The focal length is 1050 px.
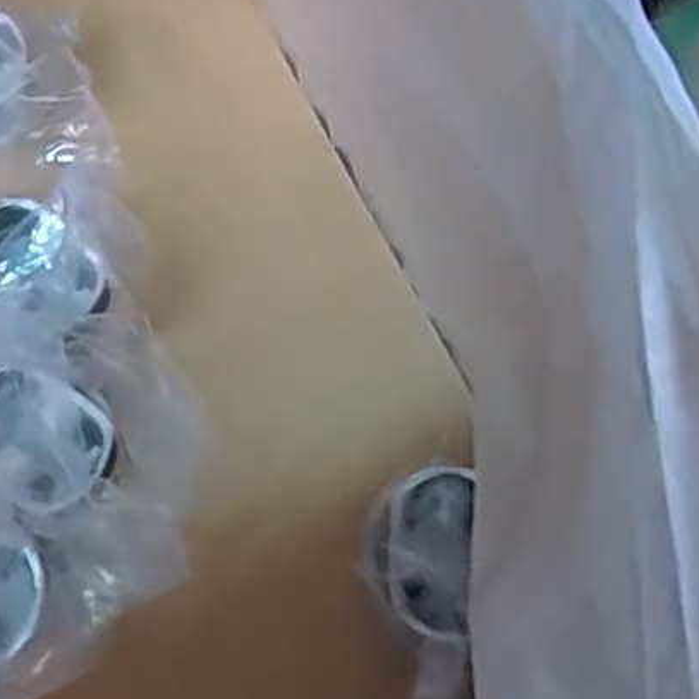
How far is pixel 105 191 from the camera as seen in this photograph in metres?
0.468

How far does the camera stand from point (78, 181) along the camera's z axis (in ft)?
1.503

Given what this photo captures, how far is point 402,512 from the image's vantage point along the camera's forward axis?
1.593 feet

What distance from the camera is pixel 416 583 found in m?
0.482

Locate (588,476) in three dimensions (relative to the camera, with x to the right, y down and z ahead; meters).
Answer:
(0.062, 0.033, 0.285)

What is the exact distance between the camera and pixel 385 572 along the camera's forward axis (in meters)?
0.478

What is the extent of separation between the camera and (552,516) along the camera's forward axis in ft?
0.984

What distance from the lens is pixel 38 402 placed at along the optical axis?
0.479m

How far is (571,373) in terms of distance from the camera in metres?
0.297

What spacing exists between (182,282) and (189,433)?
82 millimetres

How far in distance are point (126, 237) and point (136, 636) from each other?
189mm

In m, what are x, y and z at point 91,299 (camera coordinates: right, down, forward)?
(-0.123, -0.024, 0.489)

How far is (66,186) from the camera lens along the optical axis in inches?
18.14

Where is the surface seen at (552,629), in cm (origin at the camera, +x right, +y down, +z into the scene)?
(5.3, 7.5, 29.2)
